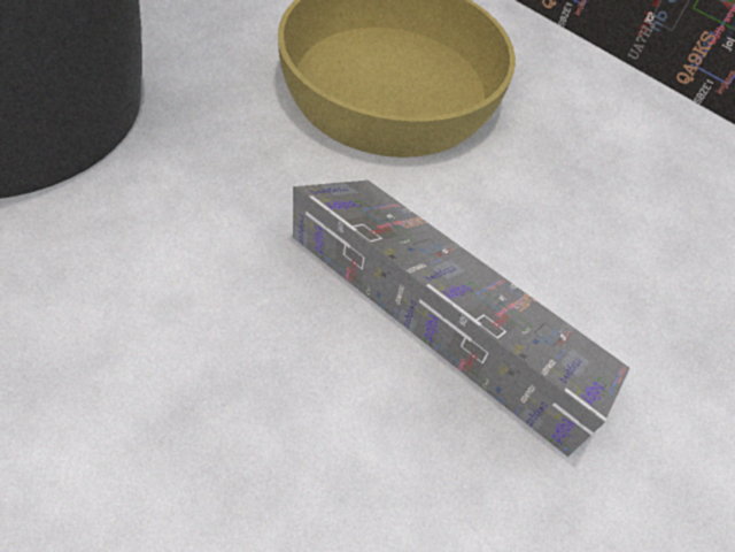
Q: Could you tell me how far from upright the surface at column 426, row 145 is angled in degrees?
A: 17°.
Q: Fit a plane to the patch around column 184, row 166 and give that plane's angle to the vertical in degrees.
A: 90°.
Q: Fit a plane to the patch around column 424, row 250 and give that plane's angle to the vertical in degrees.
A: 57°.
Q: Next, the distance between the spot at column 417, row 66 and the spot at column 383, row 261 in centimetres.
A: 18 cm.
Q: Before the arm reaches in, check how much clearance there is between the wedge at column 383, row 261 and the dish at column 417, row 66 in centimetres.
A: 2 cm.
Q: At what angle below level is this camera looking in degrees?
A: 54°.
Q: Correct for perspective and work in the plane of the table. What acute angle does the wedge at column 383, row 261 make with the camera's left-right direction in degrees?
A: 41°.
